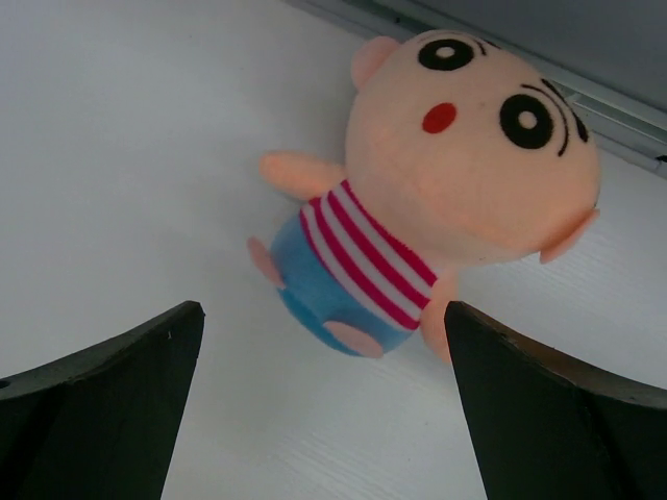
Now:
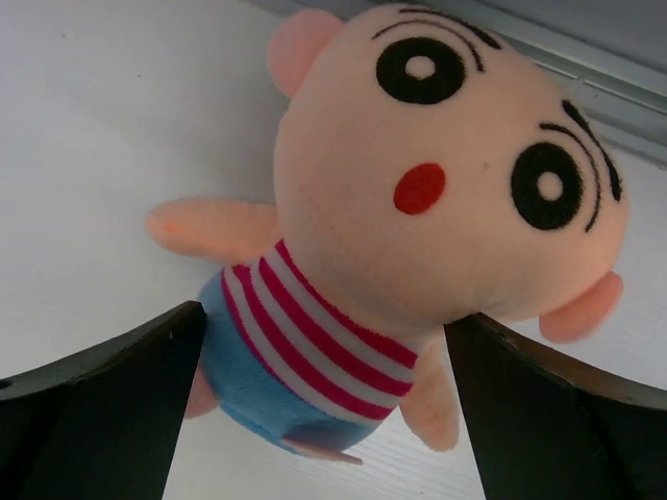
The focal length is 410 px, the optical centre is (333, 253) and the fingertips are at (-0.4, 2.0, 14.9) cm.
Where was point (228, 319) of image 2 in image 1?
[300, 231]
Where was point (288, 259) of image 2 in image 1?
[348, 190]
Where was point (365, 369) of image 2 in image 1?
[392, 271]
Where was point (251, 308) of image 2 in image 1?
[318, 223]
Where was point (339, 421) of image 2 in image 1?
[369, 312]
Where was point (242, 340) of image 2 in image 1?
[308, 243]
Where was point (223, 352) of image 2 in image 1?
[294, 252]
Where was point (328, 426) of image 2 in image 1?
[361, 315]
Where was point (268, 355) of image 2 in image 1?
[324, 254]
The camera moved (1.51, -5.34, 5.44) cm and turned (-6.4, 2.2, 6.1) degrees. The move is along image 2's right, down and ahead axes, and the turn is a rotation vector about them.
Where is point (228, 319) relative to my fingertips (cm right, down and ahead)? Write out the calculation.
In image 1: (300, 231)
Lens distortion: small
Corrected for the turn = (300, 231) rotated by (6.4, -2.2, -6.1) degrees = (279, 189)
Shift in y = 189 − 319 = -130 px
Pixels from centre = 189 − 253 = -64 px
Depth = (focal length × move down − pixels from centre × move ahead) ÷ shift = (410 × (-5.34) − (-64) × 5.44) ÷ (-130) = (-2189.4 − (-348.16)) ÷ (-130) = -1841.24 ÷ (-130) = 14.2 cm
Right of the camera = (x − centre x) × depth ÷ focal length = (228 − 333) × 14.2 ÷ 410 = -3.6 cm
Down from the camera = (y − centre y) × depth ÷ focal length = (319 − 253) × 14.2 ÷ 410 = 2.3 cm
From the fingertips = (right, down, depth) − fingertips = (-3.6, 2.3, 14.2) − (-0.4, 2.0, 14.9) = (-3.2, 0.3, -0.7) cm
Between the fingers? maybe
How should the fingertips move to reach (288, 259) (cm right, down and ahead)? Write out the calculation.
In image 1: (348, 190)
Lens distortion: small
Corrected for the turn = (348, 190) rotated by (6.4, -2.2, -6.1) degrees = (323, 142)
Shift in y = 142 − 259 = -117 px
Pixels from centre = 142 − 253 = -111 px
Depth = (focal length × move down − pixels from centre × move ahead) ÷ shift = (410 × (-5.34) − (-111) × 5.44) ÷ (-117) = (-2189.4 − (-603.84)) ÷ (-117) = -1585.56 ÷ (-117) = 13.6 cm
Right of the camera = (x − centre x) × depth ÷ focal length = (288 − 333) × 13.6 ÷ 410 = -1.5 cm
Down from the camera = (y − centre y) × depth ÷ focal length = (259 − 253) × 13.6 ÷ 410 = 0.2 cm
From the fingertips = (right, down, depth) − fingertips = (-1.5, 0.2, 13.6) − (-0.4, 2.0, 14.9) = (-1.1, -1.8, -1.3) cm
Between the fingers? no
